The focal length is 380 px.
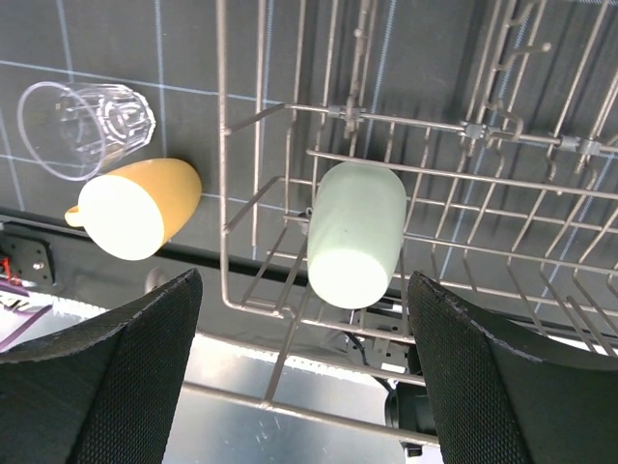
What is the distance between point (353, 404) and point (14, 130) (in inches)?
21.21

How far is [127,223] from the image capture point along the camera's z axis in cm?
33.1

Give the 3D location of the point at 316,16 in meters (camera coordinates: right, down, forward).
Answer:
(0.005, -0.185, 0.324)

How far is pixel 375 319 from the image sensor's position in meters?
0.439

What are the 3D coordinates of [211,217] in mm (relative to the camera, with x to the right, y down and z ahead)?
(-112, -16, 432)

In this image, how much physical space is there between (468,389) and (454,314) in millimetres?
19

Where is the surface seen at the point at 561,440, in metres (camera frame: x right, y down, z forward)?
(0.042, 0.035, 0.062)

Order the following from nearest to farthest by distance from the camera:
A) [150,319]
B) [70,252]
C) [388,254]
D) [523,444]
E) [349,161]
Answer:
[523,444], [150,319], [388,254], [349,161], [70,252]

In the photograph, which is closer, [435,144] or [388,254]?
[388,254]

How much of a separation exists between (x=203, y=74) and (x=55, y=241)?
31.2cm

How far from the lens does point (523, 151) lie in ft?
1.098

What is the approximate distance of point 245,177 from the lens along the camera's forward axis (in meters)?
0.402

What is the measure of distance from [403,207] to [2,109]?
0.462 metres

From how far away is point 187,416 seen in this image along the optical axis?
58.9 cm

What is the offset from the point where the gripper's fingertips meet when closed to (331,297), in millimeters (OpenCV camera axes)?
(17, 27, 109)

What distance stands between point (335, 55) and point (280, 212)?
16.5cm

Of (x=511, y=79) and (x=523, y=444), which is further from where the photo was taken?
(x=511, y=79)

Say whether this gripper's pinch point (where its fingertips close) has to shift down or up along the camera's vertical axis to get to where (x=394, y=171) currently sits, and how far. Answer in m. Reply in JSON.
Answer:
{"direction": "up", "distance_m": 0.076}

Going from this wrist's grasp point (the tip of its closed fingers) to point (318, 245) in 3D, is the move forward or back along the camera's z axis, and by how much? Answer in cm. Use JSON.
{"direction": "forward", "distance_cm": 10.4}

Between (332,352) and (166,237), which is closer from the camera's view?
(166,237)

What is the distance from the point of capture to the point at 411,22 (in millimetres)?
311

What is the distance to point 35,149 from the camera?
1.104 feet

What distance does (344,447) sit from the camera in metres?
0.542

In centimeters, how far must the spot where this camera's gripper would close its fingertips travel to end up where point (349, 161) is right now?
17.7

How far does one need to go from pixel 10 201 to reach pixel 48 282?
118mm

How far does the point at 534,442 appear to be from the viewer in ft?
0.223

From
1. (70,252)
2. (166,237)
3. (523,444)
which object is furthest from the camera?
(70,252)
